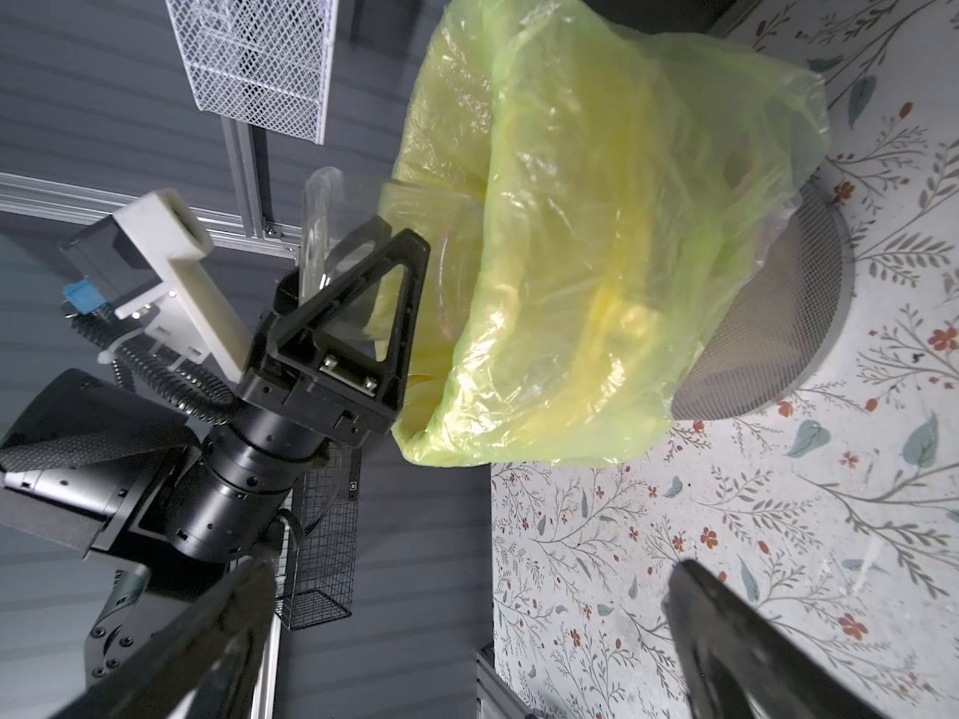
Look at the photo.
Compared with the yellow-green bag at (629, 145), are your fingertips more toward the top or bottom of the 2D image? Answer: bottom
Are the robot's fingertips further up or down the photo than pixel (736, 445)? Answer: down
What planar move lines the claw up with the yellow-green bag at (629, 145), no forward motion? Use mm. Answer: right 55 millimetres and up 85 millimetres
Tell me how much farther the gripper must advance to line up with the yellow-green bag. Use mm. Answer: 100 millimetres
